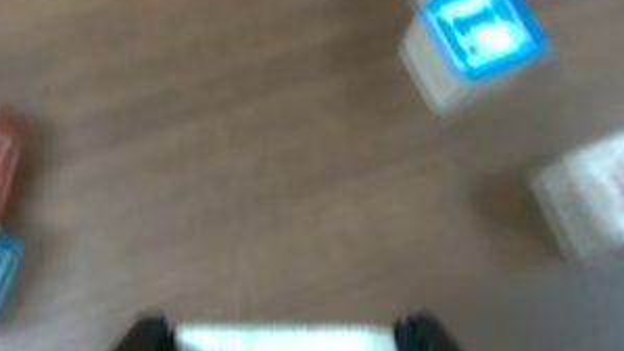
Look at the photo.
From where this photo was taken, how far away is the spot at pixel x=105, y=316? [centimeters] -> Around 22.0 centimeters
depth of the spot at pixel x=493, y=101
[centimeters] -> Around 25.3 centimeters
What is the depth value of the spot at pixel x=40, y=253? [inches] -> Around 8.8 inches
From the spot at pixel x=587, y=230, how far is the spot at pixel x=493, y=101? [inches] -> Around 2.3 inches
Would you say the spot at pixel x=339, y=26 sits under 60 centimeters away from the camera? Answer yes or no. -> Yes
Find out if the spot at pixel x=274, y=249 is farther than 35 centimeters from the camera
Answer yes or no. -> No
